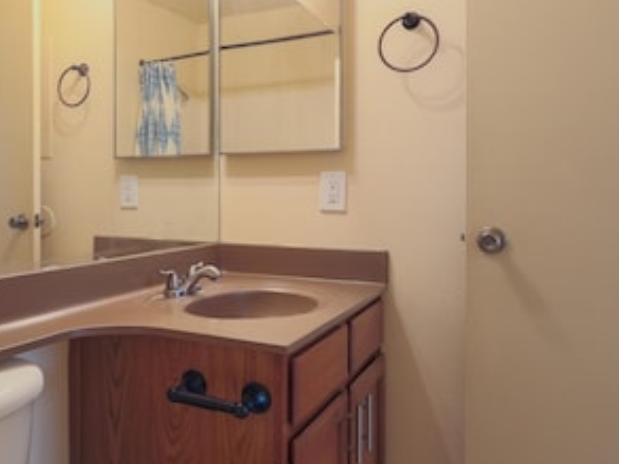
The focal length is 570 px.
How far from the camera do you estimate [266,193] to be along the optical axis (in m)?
1.96

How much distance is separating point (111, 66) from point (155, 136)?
0.28 meters

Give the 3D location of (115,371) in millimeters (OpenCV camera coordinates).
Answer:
(-436, 313, 1214)

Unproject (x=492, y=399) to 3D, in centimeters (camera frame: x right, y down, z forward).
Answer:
(44, 42, 162)

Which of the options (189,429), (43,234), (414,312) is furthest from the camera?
(414,312)

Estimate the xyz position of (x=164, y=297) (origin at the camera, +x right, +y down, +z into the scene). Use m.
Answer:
(-0.40, 0.18, 1.52)

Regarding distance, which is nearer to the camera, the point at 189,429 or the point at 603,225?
the point at 189,429

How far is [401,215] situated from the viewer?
1.81 metres

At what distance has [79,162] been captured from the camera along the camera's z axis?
5.53ft

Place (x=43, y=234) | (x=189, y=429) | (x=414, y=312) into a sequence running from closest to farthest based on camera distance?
(x=189, y=429)
(x=43, y=234)
(x=414, y=312)

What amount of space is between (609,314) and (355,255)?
64 cm

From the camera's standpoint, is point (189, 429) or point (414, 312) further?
point (414, 312)

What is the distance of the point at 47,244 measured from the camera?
149cm

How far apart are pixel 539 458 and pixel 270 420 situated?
815 mm

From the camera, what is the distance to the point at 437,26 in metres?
1.75

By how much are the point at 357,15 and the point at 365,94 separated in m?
0.24

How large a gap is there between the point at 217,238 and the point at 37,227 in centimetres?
68

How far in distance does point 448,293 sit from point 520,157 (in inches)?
17.1

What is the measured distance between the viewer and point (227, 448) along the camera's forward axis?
3.66ft

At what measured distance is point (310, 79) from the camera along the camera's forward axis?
1.88 meters

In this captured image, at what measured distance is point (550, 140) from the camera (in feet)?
5.08

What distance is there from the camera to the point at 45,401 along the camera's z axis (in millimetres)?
1237

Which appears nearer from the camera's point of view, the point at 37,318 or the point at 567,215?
the point at 37,318
